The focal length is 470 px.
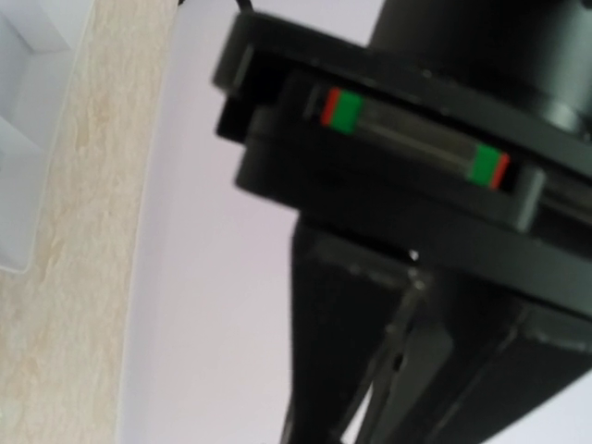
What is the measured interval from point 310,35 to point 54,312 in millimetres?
388

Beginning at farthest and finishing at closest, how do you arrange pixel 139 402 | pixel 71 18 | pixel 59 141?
pixel 139 402, pixel 59 141, pixel 71 18

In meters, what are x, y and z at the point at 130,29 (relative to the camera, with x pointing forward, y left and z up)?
(0.490, 0.179, 0.215)

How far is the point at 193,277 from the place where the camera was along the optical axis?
608 mm

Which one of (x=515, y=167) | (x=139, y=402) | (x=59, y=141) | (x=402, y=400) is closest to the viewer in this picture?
(x=515, y=167)

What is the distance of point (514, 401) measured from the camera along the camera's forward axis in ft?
0.253

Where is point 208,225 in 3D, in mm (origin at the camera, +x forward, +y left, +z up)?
(621, 110, -4)

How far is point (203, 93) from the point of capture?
0.657 meters

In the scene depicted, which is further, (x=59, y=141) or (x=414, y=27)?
(x=59, y=141)

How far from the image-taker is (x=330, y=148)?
0.067 m

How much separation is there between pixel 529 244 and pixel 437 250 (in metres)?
0.015

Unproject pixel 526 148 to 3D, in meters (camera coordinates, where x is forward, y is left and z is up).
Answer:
(0.065, -0.035, 0.011)

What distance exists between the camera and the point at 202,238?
61.7 cm

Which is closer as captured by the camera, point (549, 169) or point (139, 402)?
point (549, 169)

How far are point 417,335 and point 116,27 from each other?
454 millimetres

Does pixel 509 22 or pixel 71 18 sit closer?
pixel 509 22

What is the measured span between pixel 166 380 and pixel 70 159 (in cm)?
32.5

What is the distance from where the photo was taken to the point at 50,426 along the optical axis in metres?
0.371

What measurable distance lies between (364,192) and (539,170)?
28mm

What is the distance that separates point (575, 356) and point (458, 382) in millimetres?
20

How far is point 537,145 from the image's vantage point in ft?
0.215

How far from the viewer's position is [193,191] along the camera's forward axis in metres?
0.629

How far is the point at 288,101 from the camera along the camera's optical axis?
0.222ft
